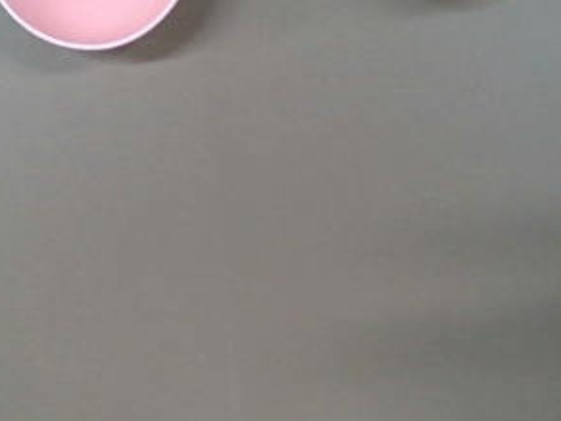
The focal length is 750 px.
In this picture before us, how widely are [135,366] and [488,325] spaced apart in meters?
0.258

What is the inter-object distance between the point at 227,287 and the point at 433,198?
0.517 ft

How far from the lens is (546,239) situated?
545 millimetres

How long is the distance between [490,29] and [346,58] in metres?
0.097

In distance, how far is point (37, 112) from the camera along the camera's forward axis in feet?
1.691

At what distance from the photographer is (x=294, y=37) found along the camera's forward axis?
51.5cm

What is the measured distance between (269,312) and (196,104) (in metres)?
0.159

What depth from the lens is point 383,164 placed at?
1.745 ft

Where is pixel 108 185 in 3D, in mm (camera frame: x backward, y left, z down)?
(-526, 124, -18)

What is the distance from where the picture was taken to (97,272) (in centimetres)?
53.5

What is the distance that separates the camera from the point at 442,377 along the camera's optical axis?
1.832 feet

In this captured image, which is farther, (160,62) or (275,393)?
(275,393)

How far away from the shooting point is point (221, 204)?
0.531 m

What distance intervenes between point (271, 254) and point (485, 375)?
0.585ft

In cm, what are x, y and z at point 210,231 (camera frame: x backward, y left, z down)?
(-53.4, 5.1, 1.5)

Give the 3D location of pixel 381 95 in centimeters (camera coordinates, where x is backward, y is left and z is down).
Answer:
(-52.4, -6.7, -7.9)

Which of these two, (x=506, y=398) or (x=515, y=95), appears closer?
(x=515, y=95)

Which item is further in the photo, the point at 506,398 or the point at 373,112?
the point at 506,398

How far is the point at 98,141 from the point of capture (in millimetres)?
520

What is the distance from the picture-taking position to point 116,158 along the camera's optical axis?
20.59 inches

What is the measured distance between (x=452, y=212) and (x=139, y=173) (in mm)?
222
